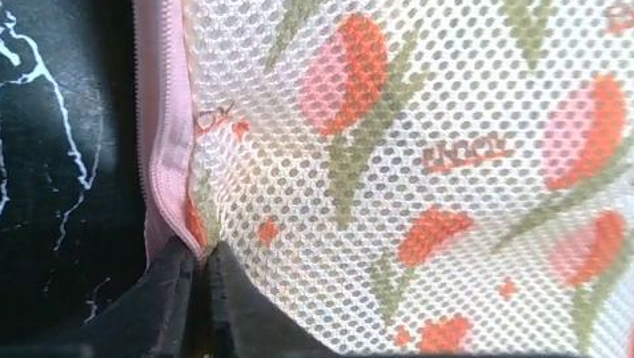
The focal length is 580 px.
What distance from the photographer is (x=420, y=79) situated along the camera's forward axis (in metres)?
0.143

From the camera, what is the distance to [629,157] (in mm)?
174

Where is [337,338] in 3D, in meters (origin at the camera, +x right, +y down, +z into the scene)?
(0.005, 0.044, 0.163)

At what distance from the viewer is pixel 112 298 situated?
14.0cm

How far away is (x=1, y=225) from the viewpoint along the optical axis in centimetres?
11.4

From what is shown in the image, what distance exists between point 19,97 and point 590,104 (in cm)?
14.0

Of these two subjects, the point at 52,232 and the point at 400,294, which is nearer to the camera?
the point at 52,232

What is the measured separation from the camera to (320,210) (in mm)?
147

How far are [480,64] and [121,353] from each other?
11.0 cm

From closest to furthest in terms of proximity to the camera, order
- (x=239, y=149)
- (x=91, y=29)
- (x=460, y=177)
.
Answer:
1. (x=91, y=29)
2. (x=239, y=149)
3. (x=460, y=177)

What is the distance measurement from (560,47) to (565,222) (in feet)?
0.170

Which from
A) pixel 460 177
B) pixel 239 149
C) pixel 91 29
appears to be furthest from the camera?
pixel 460 177

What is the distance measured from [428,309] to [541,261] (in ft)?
0.122

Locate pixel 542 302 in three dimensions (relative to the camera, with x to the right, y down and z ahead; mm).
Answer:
(67, 37, 188)

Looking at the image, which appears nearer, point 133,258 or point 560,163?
point 133,258

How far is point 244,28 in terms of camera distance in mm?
121

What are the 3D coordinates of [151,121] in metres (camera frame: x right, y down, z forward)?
(-0.035, -0.012, 0.117)

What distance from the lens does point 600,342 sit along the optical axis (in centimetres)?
20.0

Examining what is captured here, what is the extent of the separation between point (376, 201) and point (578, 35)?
0.210ft

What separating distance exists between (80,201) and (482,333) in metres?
0.125

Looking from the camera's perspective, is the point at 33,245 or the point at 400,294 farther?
the point at 400,294

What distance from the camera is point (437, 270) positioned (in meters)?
0.170

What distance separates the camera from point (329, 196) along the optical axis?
0.147m
